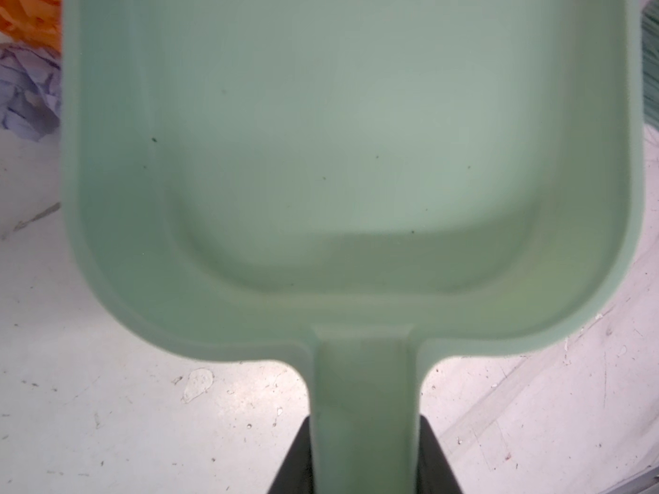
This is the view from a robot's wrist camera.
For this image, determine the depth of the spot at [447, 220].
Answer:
9.8 centimetres
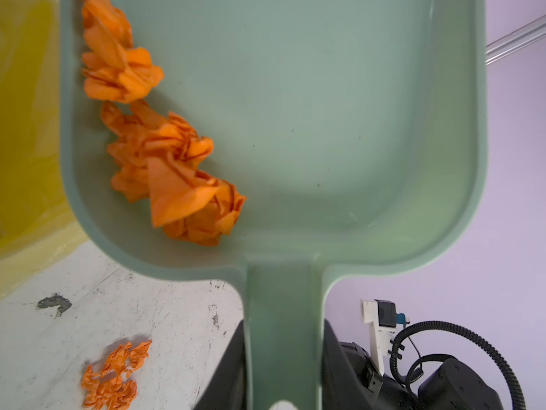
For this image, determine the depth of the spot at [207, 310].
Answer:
47.4 centimetres
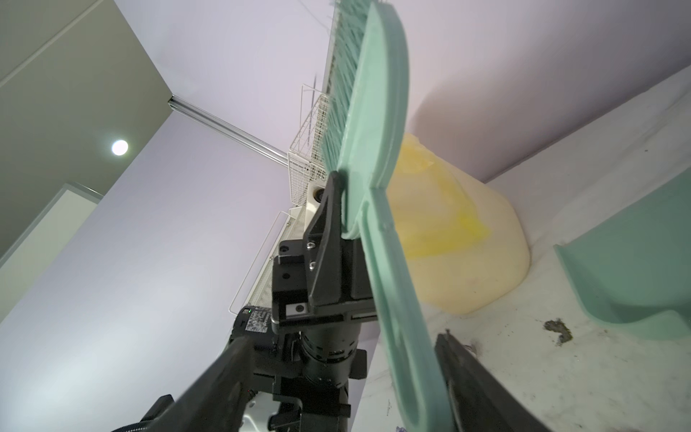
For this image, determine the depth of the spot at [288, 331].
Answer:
17.2 centimetres
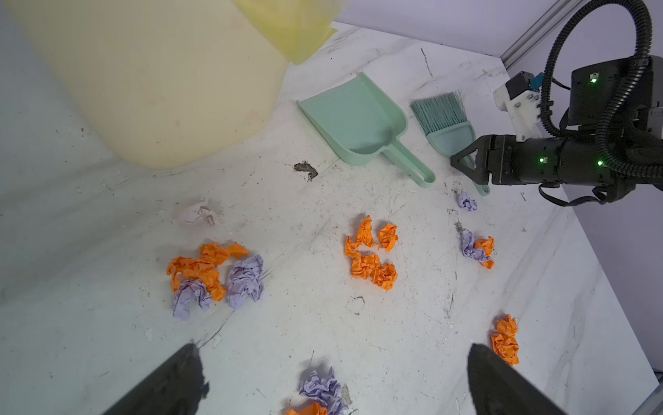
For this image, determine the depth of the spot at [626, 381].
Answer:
43.6 centimetres
